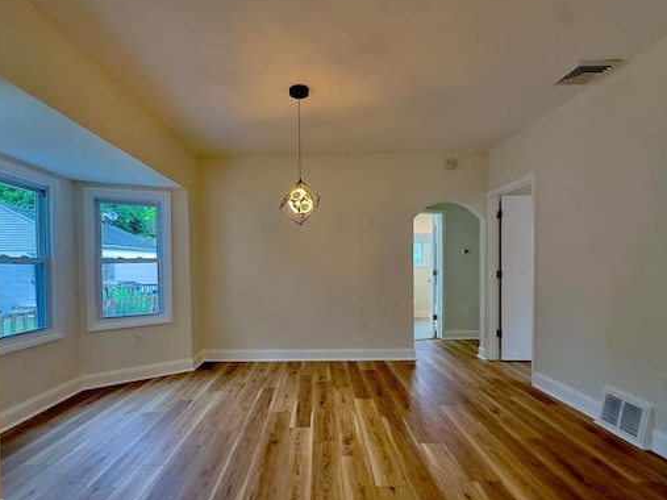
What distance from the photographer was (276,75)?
102 inches

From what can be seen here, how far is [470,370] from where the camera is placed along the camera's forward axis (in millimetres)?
4058

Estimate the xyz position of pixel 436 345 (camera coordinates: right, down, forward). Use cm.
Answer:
(160, 154, 541)

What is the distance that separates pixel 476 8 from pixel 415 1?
362 millimetres

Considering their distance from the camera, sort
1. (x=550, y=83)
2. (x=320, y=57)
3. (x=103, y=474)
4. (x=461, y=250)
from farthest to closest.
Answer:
(x=461, y=250), (x=550, y=83), (x=320, y=57), (x=103, y=474)

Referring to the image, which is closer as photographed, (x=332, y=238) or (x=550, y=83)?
(x=550, y=83)

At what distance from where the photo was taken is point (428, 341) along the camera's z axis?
5708 millimetres

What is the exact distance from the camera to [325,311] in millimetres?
4436

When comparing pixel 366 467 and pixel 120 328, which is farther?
pixel 120 328

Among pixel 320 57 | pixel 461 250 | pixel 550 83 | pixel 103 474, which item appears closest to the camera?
pixel 103 474

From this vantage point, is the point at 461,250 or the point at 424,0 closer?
the point at 424,0

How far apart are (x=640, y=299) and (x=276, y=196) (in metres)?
3.65

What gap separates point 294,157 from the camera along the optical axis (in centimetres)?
451

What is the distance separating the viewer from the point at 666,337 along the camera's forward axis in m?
2.28

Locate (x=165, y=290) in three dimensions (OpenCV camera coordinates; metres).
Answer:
(-2.02, 0.49, 3.87)

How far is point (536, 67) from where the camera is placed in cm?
267

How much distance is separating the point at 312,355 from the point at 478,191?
306 centimetres

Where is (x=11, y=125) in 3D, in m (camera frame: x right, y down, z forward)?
(-2.07, -0.79, 2.09)

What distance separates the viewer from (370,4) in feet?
6.39

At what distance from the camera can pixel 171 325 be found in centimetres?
387

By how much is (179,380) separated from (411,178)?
375 cm

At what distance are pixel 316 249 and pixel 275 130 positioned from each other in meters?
1.54

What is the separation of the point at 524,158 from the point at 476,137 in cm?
56
